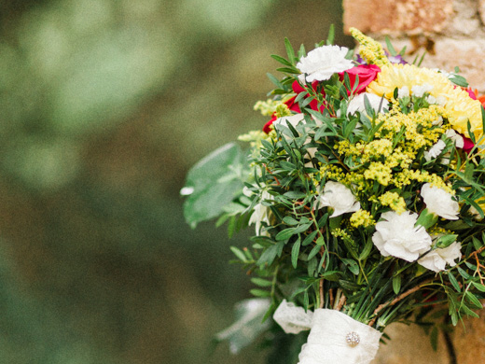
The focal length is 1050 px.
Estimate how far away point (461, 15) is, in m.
0.913
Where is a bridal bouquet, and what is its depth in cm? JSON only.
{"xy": [365, 239], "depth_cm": 78.9}
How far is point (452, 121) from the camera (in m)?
0.767
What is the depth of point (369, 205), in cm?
77.8
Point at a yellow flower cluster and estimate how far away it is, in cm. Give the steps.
Pixel: (438, 91)
Endpoints: (381, 70), (481, 119)
Span in the image = √((481 − 381)² + (119 − 70)²) = 111 px
Physical span ≈ 8.2 cm
Distance from the camera = focal length × physical span ÷ span in the image = 1050 × 8.2 ÷ 111 = 77.6 cm
